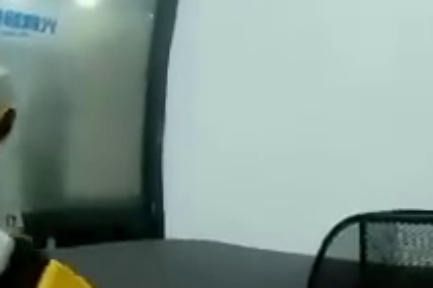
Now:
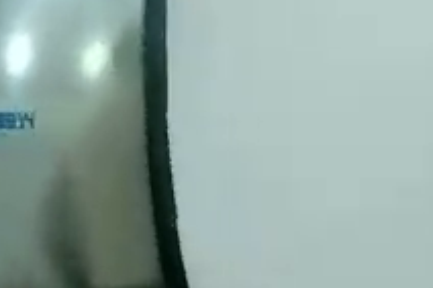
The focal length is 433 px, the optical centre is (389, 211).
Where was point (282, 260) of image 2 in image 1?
[256, 175]
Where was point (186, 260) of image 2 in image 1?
[165, 176]
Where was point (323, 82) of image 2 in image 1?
[318, 32]
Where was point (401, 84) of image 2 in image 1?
[380, 41]
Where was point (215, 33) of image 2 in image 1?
out of view
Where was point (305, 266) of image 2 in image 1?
[275, 181]
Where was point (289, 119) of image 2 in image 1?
[283, 58]
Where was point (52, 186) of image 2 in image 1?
[59, 89]
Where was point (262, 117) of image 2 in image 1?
[260, 54]
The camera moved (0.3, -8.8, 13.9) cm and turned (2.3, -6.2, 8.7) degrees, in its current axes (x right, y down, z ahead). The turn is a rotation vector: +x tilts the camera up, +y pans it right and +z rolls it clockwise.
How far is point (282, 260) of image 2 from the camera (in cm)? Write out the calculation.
Match in image 1: (256, 175)
Lens distortion: too large to triangulate
Estimated depth ≈ 72.9 cm
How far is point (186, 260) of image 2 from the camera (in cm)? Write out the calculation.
Match in image 1: (165, 176)
Lens distortion: too large to triangulate
Estimated depth ≈ 93.6 cm
